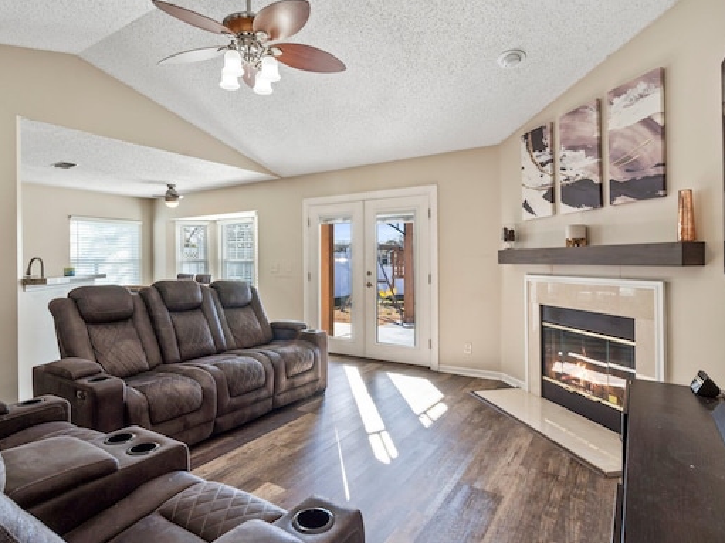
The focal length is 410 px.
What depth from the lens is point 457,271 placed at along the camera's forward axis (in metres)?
4.50

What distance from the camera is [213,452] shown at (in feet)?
8.48

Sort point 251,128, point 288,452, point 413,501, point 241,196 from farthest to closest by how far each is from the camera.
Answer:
point 241,196 → point 251,128 → point 288,452 → point 413,501

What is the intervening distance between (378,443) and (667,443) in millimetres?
1814

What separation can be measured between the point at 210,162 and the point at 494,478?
409cm

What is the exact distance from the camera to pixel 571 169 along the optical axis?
328cm

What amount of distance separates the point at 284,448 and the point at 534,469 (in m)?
1.52

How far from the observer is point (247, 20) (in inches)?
79.7

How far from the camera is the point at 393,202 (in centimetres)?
486

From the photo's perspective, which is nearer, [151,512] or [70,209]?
[151,512]

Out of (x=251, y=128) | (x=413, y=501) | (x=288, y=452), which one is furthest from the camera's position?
(x=251, y=128)

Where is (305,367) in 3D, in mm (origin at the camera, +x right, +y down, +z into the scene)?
(-499, 836, 3518)

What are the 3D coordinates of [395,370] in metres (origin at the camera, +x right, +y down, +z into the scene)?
(0.35, 1.10, 4.57)

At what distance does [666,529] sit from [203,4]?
3343 mm

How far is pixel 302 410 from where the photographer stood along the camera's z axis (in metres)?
3.36

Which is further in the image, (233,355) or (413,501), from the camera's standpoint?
(233,355)

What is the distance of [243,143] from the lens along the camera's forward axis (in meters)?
4.66

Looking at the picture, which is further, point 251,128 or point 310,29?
point 251,128

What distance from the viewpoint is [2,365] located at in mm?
2839

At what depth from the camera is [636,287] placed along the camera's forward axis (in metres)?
2.78

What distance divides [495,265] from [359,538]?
144 inches

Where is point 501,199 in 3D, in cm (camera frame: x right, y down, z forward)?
(139, -73, 427)

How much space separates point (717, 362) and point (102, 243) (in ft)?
24.7
